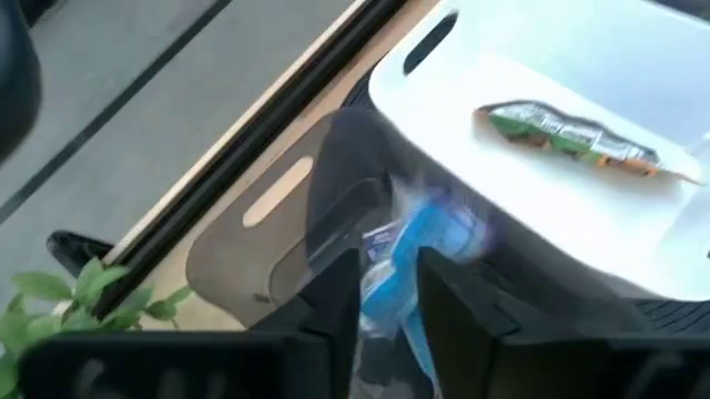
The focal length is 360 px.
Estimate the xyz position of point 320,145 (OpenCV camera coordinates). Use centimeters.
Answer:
(-2.2, -3.4, 21.6)

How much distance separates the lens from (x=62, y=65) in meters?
1.771

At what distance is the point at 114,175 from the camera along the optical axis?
1.479 meters

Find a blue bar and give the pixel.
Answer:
[413, 248]

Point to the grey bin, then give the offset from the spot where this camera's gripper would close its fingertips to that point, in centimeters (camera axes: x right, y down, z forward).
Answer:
[334, 211], offset (-2.6, -1.3, 14.8)

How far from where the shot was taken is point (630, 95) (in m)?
0.234

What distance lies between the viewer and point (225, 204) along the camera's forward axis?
0.295 metres

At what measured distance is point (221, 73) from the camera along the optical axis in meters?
1.543

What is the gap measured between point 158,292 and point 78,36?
221.8cm

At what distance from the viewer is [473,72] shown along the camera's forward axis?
0.936 feet

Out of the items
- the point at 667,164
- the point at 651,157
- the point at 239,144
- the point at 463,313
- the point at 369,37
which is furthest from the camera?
the point at 369,37

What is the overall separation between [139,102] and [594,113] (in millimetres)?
1792

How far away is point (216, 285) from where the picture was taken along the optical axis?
20.0 centimetres

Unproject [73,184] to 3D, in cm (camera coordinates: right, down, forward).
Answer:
(-120.3, -7.9, 150.9)

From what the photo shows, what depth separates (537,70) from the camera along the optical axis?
0.904 ft

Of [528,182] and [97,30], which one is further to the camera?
[97,30]

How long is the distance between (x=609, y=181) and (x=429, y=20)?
16.0 centimetres

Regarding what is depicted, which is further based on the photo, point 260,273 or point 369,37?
point 369,37

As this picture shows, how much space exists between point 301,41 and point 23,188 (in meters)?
1.368
